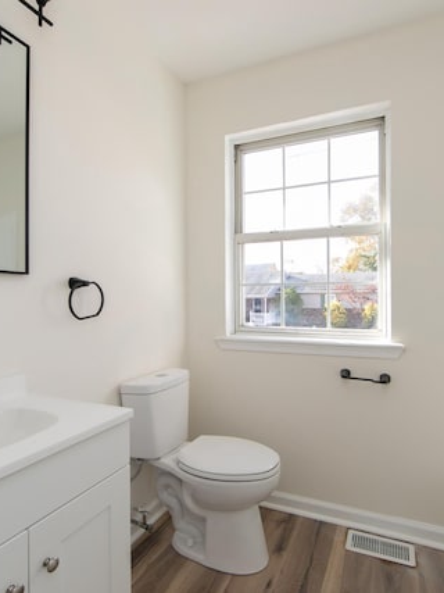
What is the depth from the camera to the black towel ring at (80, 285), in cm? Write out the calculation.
Opposite edges: (81, 278), (81, 321)
Actual size across the view ~ 16.3 cm
Size in pixels = 321 - 278 = 43 px
Focal length ~ 360 px
Distance = focal length * actual size / size in pixels = 360 * 16.3 / 43 = 136.5 cm
